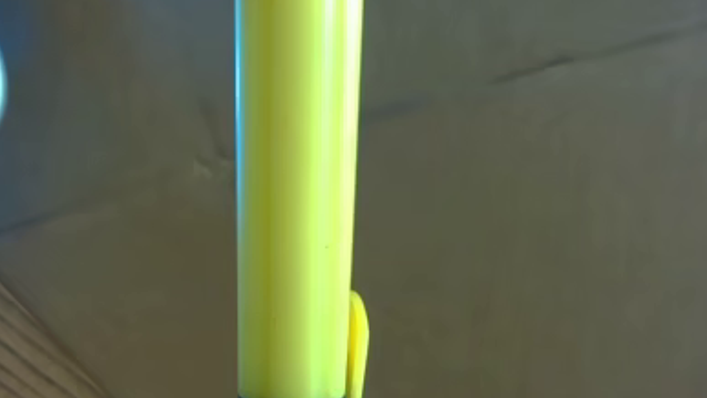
**Question:** Estimate the true distance between point (665, 260) and point (159, 382). Measure in cm. Leave out the unit.
**Answer:** 25

**Question:** Point (528, 132) and point (31, 143): distance (cm)? Leave out the unit.
**Answer:** 19

**Question:** Point (665, 260) — depth (cm)? Leave out the unit.
**Answer:** 26

